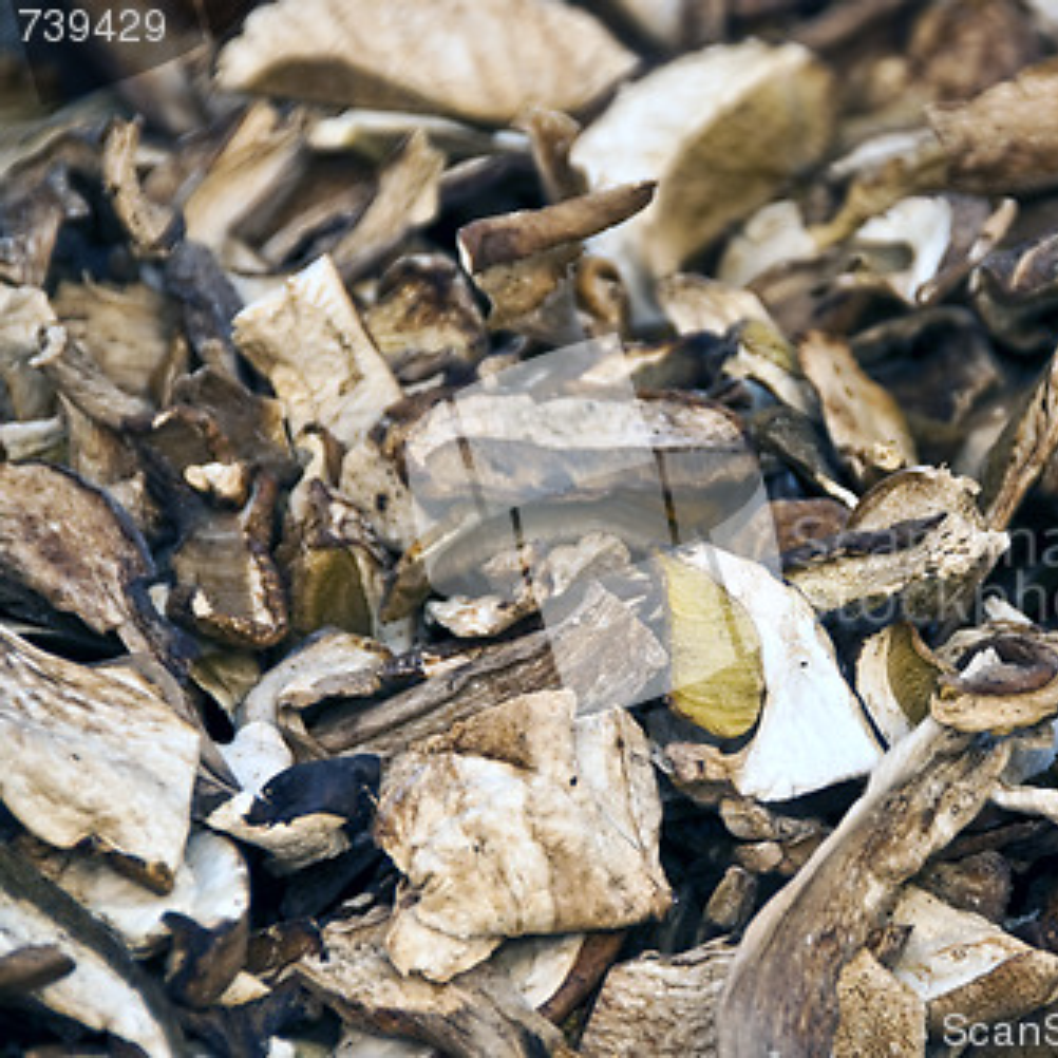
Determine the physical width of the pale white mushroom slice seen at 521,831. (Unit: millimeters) 26
